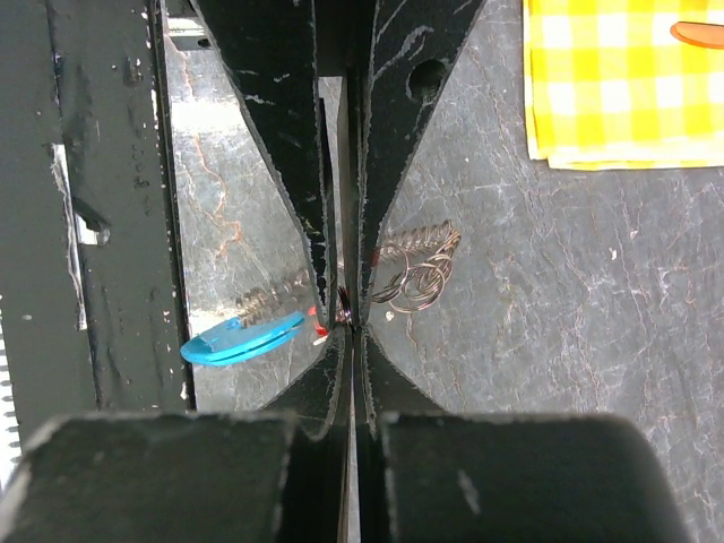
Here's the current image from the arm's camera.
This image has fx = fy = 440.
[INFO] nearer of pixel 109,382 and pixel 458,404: pixel 109,382
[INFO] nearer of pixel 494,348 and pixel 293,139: pixel 293,139
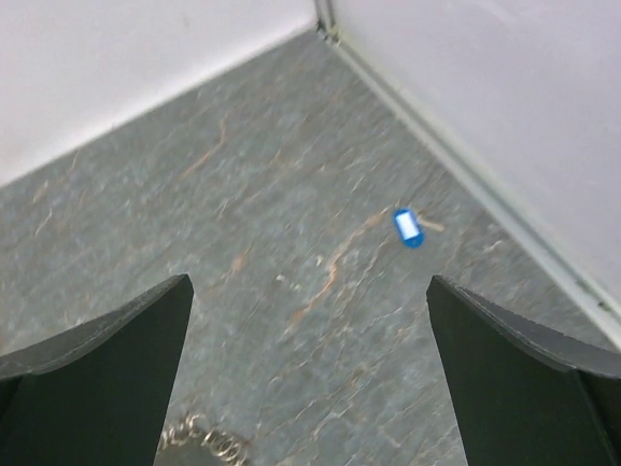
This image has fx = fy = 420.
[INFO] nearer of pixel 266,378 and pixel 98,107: pixel 266,378
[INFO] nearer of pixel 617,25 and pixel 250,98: pixel 617,25
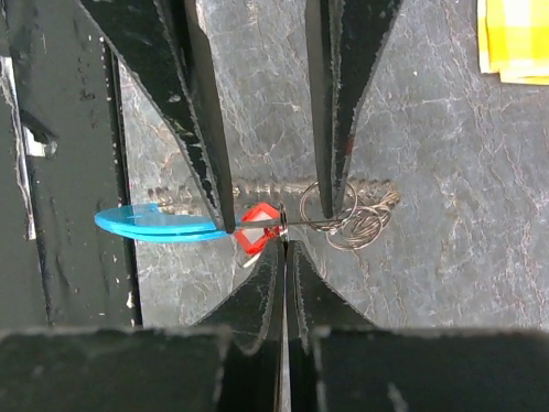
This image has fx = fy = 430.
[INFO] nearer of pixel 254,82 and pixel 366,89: pixel 366,89
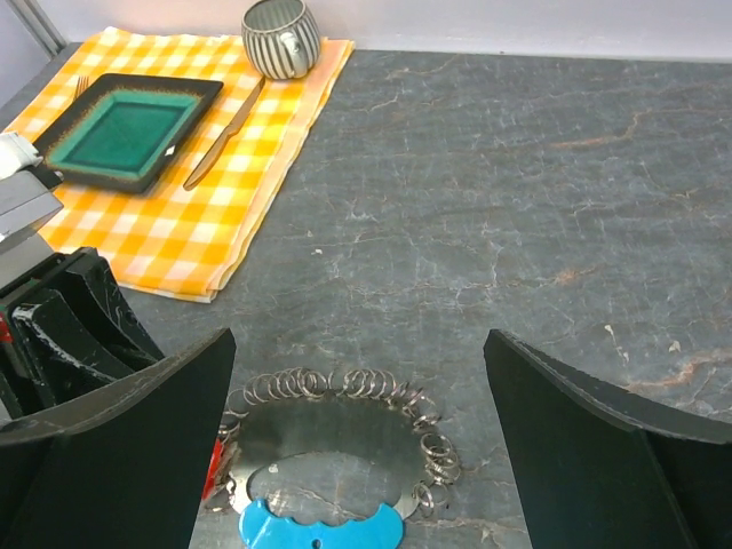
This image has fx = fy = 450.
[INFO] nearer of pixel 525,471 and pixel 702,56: pixel 525,471
